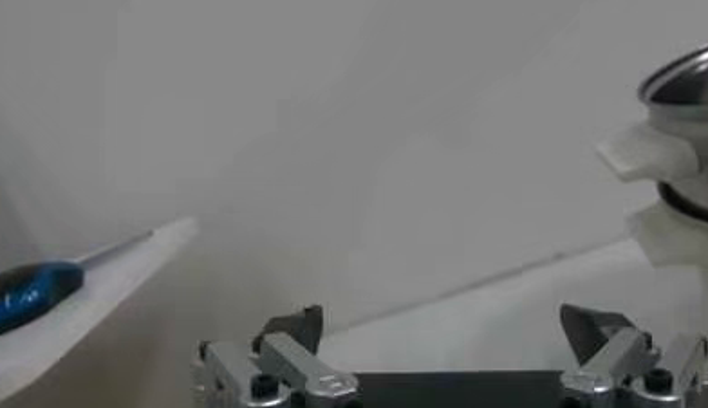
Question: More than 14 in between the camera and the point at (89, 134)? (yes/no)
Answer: Yes

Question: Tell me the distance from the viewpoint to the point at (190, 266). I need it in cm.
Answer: 77 cm

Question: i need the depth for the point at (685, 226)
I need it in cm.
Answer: 35 cm

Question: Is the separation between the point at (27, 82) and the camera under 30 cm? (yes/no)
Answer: No

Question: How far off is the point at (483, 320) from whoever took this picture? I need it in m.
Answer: 0.65 m

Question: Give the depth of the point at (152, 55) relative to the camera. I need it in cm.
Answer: 71 cm

